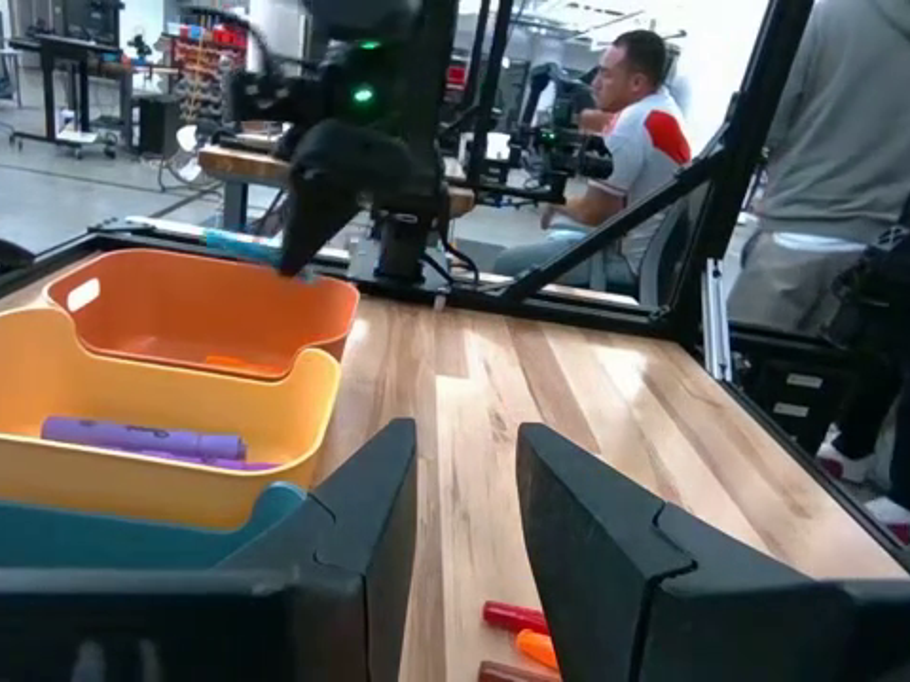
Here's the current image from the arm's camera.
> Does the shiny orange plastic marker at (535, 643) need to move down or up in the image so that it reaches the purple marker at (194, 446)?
Up
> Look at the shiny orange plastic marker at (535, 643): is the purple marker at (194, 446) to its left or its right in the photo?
Left
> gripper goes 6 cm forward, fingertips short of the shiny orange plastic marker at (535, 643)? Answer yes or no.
Yes
